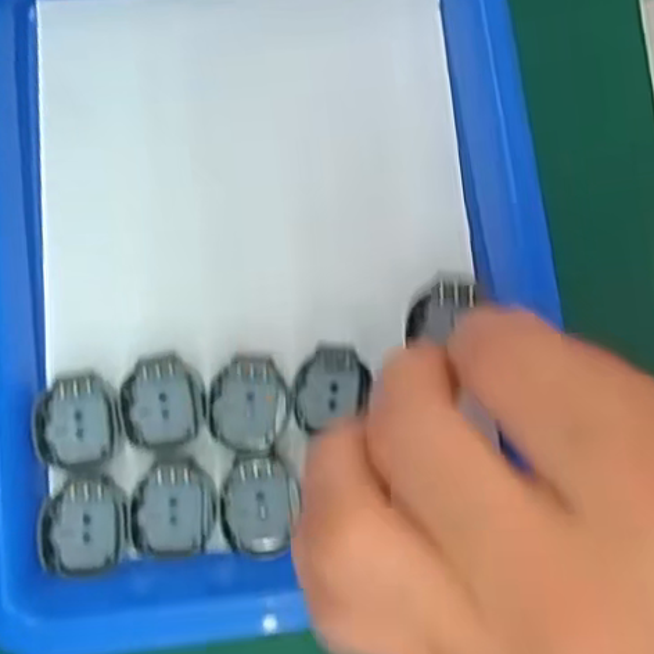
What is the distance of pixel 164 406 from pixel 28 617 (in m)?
0.07

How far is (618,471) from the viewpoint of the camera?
0.16 metres

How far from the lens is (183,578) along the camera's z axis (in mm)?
250

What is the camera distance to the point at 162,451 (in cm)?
25.7

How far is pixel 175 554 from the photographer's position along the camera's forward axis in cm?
25.6

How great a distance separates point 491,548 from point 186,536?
4.66 inches

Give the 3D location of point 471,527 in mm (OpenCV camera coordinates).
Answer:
(28, 38, 168)

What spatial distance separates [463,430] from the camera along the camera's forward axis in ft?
0.58

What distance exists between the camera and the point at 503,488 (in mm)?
170

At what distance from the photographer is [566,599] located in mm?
160

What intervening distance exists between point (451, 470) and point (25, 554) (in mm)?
138

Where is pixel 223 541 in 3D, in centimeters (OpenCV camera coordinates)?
(-3.1, 6.2, 25.8)

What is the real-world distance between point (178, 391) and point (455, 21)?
15.3 centimetres

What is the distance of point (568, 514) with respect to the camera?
164 mm

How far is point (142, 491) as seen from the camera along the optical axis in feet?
0.84

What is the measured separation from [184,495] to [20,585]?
1.97 inches

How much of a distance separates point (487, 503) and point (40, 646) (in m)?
0.14

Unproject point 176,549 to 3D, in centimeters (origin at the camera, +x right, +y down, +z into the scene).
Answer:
(-4.5, 6.4, 25.7)
